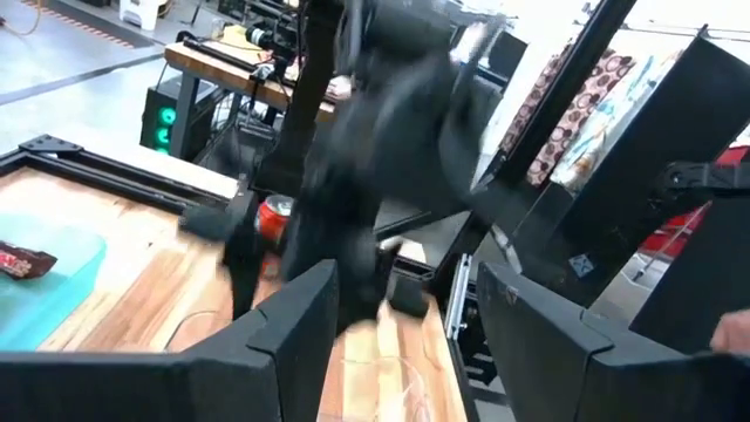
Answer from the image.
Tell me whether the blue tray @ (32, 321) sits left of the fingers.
yep

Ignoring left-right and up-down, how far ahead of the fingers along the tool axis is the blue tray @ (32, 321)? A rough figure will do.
Ignoring sideways offset, the blue tray @ (32, 321) is ahead of the fingertips along the gripper's pointing direction by 0.20 meters.

